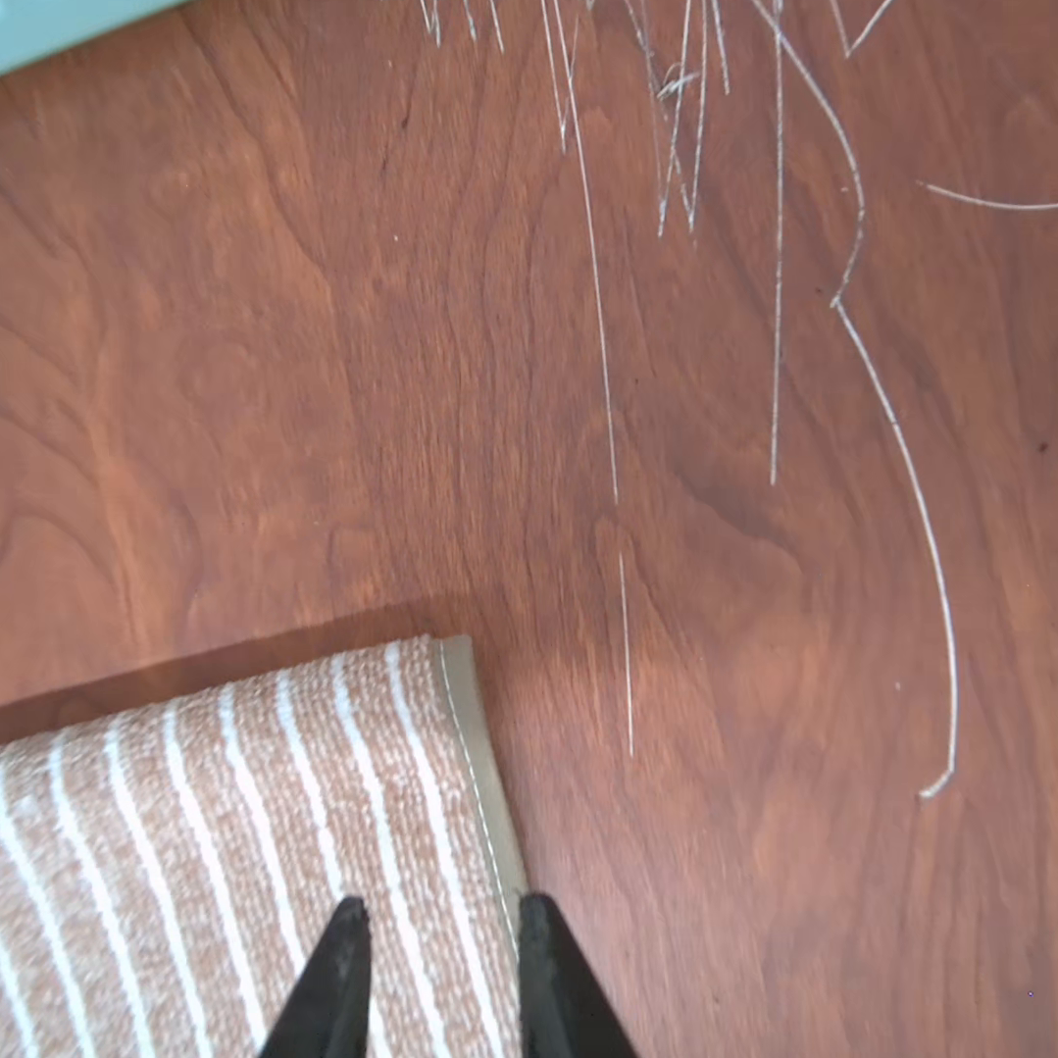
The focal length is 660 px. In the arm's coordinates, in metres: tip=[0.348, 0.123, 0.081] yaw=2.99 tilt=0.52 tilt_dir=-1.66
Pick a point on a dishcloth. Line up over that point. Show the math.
Dishcloth: at (3, 922)
Going straight down, the gripper lands at: (470, 806)
Gap right in the picture ≈ -0.112 m
Gap up in the picture ≈ -0.028 m
Picture right, in the arm's axes = (cos(yaw), sin(yaw)) = (cos(2.99), sin(2.99)) = (-0.989, 0.151)
Picture up, in the arm's axes = (-sin(yaw), cos(yaw)) = (-0.151, -0.989)
Move = gap right × picture right + gap up × picture up = -0.112 × (-0.989, 0.151) + (-0.028) × (-0.151, -0.989) = (0.115, 0.011) m
New position = tip + move = (0.348, 0.123) + (0.115, 0.011) = (0.463, 0.134) m
Distance to move = √(0.115² + 0.011²) = 0.116 m
Lined up to begin with (within 0.02 m)? 0.116 ≥ 0.02, so no
